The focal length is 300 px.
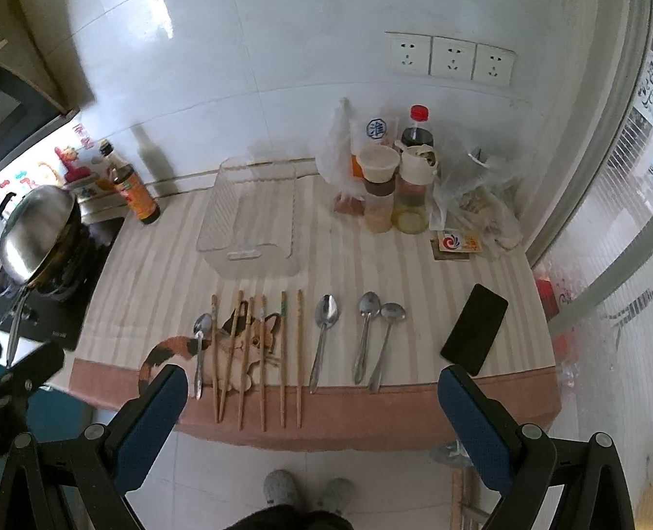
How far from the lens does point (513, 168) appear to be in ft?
1.609

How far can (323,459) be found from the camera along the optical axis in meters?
0.991

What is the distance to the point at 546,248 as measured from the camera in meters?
0.573

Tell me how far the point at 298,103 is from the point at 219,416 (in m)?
0.602

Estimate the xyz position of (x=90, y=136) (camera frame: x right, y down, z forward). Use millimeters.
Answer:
(-604, -347, 539)

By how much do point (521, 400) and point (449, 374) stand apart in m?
0.441

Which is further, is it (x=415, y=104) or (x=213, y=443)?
(x=213, y=443)

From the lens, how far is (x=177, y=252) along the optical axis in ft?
2.001

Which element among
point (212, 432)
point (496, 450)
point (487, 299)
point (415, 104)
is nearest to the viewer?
point (496, 450)

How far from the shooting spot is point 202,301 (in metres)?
0.536

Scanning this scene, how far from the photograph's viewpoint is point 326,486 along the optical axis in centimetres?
91.9

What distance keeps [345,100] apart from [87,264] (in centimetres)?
74.5

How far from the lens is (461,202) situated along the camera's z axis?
1.838ft

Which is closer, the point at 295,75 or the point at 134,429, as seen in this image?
the point at 134,429

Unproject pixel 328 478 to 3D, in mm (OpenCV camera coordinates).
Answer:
(19, 828, 945)

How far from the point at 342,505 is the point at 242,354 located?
2.793ft

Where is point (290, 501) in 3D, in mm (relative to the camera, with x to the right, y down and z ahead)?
(-125, 874, 844)

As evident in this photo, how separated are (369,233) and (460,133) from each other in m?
0.292

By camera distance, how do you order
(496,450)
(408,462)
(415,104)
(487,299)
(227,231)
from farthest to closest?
1. (408,462)
2. (227,231)
3. (415,104)
4. (487,299)
5. (496,450)

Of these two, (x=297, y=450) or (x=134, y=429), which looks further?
(x=297, y=450)

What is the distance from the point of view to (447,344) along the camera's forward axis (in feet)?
1.480

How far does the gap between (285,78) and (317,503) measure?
4.408ft

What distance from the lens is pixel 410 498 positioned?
86.9 cm
